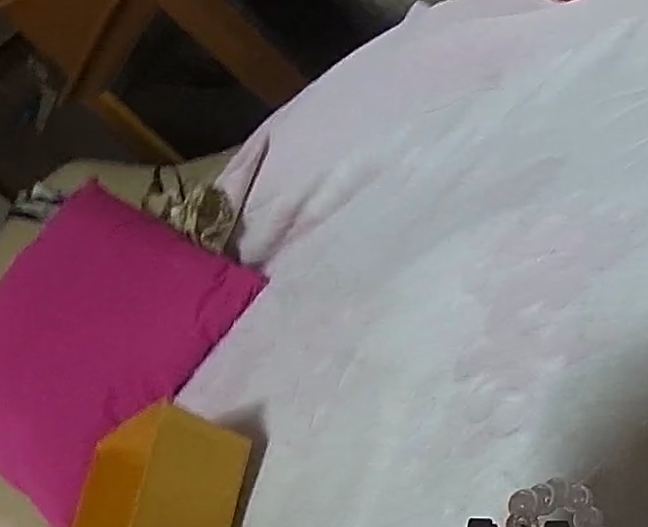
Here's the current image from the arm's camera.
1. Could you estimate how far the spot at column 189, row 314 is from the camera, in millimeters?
about 647 millimeters
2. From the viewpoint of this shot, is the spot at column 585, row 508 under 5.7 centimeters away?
no
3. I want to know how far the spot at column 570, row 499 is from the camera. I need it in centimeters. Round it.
about 13 centimeters
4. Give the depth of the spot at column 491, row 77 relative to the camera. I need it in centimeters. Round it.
about 52 centimeters
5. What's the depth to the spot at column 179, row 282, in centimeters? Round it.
about 67 centimeters
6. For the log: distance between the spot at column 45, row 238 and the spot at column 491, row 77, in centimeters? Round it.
about 60 centimeters
